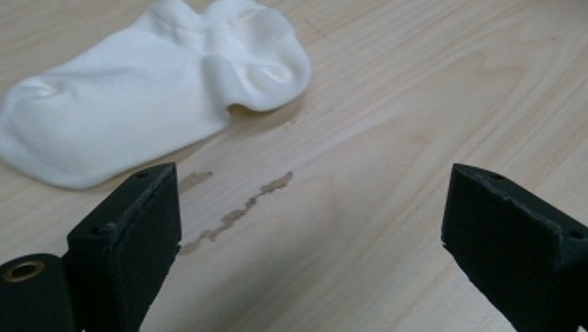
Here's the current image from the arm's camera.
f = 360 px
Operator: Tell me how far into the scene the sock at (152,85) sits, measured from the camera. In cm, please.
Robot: 16.3 centimeters
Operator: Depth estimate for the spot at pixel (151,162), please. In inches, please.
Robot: 6.3 inches
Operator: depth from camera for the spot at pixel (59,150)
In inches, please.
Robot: 5.6 inches
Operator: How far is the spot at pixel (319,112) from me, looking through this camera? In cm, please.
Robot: 18.1 centimeters
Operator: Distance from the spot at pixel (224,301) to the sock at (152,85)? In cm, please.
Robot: 10.0 centimeters
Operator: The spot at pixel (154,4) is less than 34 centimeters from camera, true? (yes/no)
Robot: yes
